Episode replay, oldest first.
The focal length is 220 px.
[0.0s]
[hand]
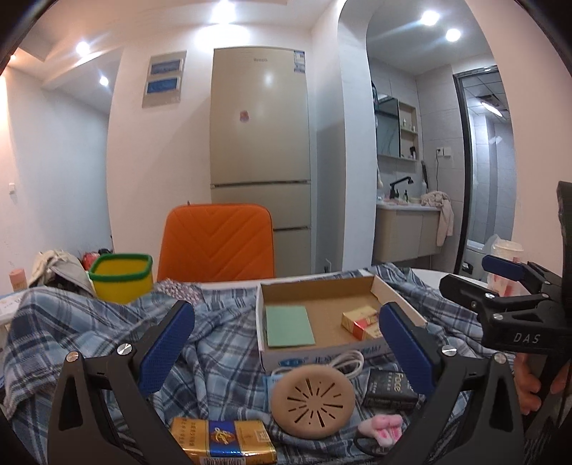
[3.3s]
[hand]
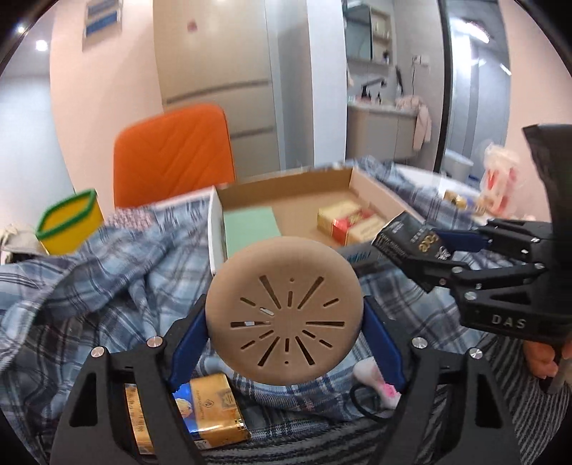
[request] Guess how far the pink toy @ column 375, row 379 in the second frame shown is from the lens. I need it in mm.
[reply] 118 mm
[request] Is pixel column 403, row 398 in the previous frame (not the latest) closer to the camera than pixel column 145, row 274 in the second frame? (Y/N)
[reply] Y
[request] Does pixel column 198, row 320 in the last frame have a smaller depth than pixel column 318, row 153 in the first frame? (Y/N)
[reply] Y
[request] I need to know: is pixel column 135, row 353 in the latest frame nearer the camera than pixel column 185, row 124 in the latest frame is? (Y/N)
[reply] Y
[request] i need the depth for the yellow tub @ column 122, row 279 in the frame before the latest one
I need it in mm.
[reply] 312 mm
